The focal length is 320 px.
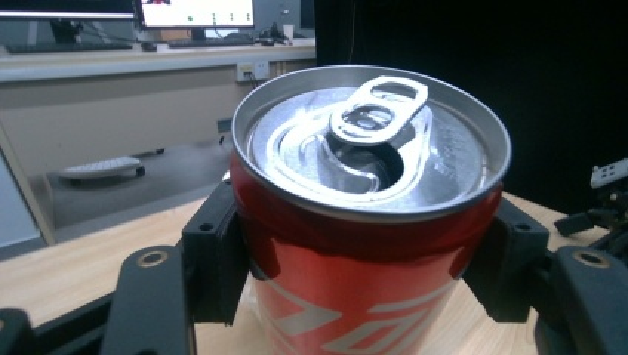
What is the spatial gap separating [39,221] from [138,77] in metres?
0.708

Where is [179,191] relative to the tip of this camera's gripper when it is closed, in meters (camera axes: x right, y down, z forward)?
(-0.762, 0.070, 1.685)

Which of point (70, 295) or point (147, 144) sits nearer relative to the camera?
point (70, 295)

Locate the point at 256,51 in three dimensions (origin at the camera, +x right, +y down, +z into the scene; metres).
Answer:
(-0.281, -0.624, 1.576)

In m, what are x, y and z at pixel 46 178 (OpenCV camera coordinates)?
(-1.446, 0.002, 1.723)

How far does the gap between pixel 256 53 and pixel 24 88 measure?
2.990 ft

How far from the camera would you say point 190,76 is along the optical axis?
4.711 ft

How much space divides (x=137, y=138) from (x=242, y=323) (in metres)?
1.333

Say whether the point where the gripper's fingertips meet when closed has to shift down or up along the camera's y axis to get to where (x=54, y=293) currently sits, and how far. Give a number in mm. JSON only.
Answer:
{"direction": "down", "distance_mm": 126}

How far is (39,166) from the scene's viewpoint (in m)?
1.253

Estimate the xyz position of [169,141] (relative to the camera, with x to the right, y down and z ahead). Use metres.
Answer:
(-0.679, -0.172, 1.506)

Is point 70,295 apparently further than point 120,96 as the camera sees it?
No

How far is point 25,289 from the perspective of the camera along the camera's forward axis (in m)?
0.371

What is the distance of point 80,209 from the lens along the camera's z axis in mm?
1618

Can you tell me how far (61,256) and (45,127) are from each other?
109.6 cm

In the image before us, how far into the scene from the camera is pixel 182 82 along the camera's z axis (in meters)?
1.427

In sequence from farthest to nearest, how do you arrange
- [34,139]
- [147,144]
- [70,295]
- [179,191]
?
[179,191] → [147,144] → [34,139] → [70,295]

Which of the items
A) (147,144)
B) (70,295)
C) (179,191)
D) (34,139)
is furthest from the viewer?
(179,191)

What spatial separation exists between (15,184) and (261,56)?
3.704 feet

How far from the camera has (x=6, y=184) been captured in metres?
1.178

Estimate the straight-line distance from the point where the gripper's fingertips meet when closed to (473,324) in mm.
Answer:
308

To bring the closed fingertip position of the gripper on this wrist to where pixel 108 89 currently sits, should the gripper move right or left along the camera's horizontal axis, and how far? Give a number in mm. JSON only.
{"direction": "left", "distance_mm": 833}

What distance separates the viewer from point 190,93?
4.817 feet

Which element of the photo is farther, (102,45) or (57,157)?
(102,45)

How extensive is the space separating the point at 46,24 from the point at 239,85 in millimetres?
1107

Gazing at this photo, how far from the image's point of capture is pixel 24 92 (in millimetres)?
1139

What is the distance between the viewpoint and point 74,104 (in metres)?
1.237
